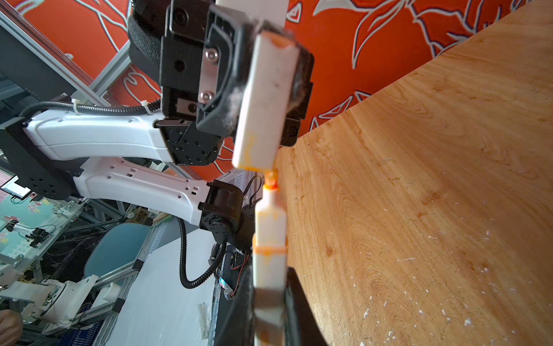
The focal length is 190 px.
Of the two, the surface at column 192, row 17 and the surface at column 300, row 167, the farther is the surface at column 300, row 167.
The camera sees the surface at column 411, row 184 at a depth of 31.4 centimeters.
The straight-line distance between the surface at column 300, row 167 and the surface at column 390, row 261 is 28.0 centimeters.
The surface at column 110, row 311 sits 55.4 centimeters from the camera.
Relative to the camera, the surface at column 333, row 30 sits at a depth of 47.6 centimeters.
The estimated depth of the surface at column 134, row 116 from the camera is 23.9 centimeters.
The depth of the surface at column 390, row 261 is 26.5 centimeters.
